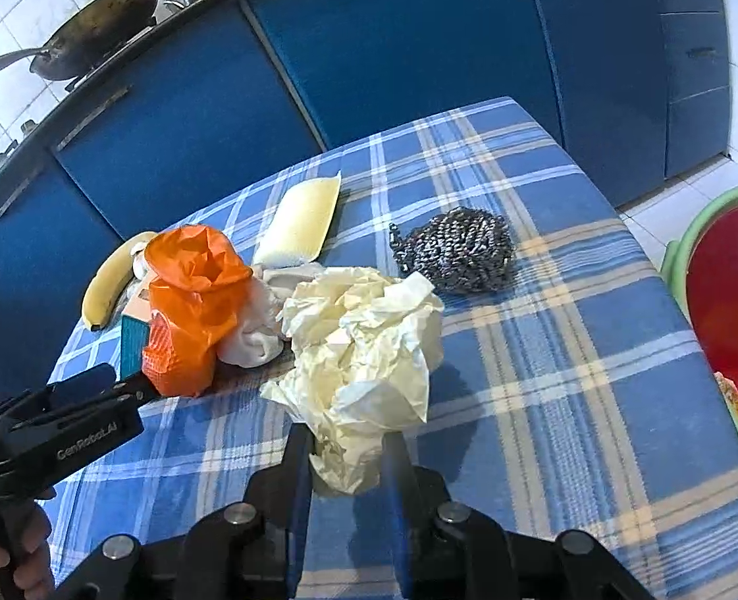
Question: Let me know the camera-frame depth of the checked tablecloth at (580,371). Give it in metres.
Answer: 0.153

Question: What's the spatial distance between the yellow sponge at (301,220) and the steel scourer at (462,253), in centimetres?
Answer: 14.4

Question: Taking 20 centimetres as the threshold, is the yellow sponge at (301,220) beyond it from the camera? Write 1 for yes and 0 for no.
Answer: 1

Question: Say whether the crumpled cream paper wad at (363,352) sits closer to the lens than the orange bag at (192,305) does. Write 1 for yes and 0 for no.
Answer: 1

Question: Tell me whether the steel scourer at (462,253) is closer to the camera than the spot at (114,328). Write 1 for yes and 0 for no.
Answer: 1

